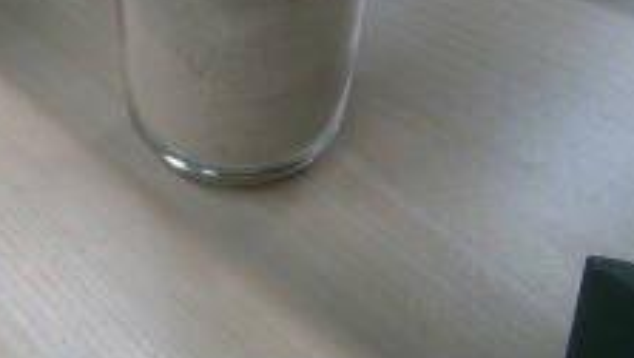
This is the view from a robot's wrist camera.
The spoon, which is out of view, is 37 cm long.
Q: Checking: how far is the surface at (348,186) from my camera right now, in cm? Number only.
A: 18
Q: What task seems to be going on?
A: Probably handling a jar of powder
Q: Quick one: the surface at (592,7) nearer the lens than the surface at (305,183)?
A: no
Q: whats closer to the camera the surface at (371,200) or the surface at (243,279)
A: surface at (243,279)
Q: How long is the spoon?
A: The spoon is 37 cm long.
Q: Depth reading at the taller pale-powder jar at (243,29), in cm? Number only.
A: 15
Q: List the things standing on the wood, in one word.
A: Jar
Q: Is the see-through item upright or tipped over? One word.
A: Upright
